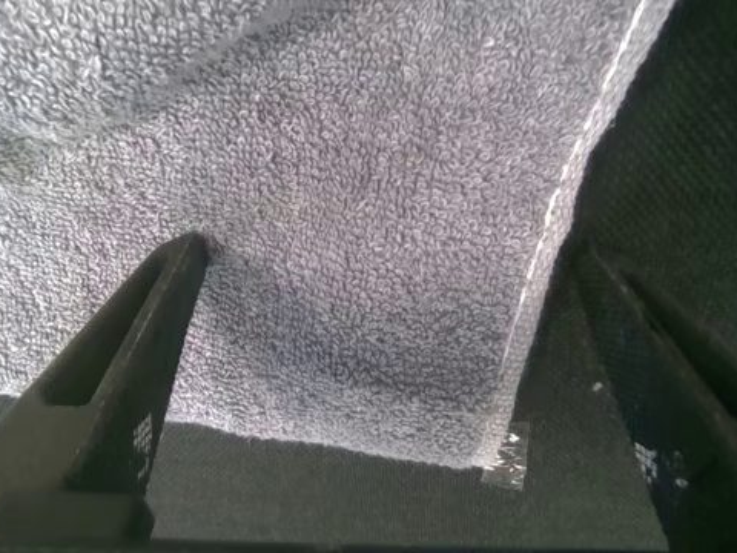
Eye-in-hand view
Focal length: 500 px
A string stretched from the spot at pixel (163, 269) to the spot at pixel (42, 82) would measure 4 cm.
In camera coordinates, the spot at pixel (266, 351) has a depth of 13 cm.
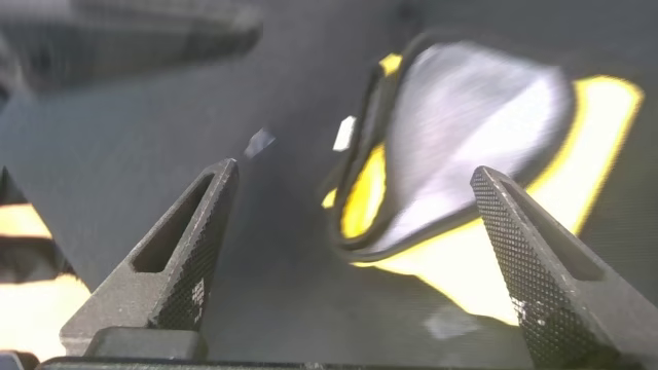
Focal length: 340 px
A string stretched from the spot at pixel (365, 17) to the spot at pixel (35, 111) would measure 41 cm.
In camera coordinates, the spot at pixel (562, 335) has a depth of 8 cm.
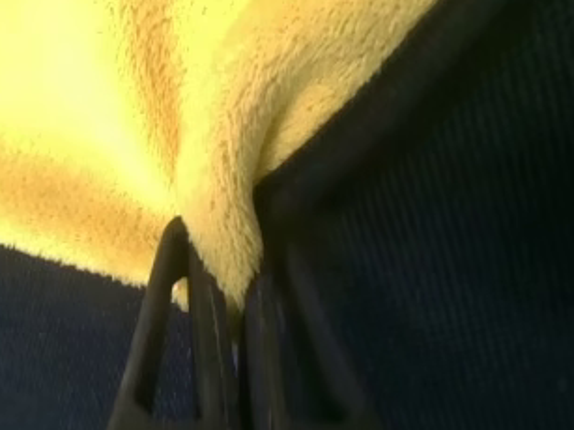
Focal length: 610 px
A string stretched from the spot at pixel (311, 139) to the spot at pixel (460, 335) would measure 5 cm.
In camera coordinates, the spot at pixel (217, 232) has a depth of 11 cm.
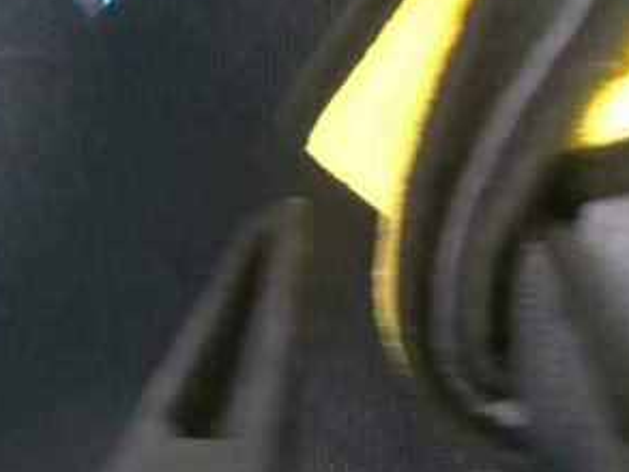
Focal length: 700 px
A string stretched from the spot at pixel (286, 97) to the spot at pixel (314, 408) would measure 8 cm.
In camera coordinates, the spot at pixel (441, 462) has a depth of 15 cm.
